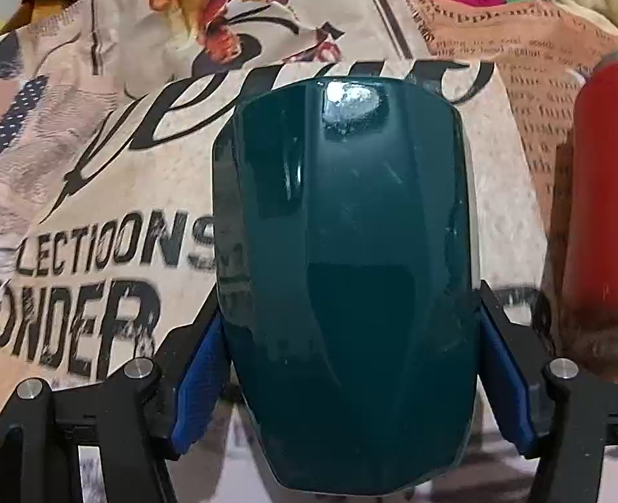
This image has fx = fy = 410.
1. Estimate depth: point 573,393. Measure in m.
Around 0.063 m.
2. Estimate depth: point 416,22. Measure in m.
Around 0.311 m.
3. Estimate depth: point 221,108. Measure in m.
Around 0.175 m.
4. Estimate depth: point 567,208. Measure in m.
Around 0.143 m.
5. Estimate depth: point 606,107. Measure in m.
Around 0.107 m.
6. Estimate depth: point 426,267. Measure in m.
Around 0.079 m.
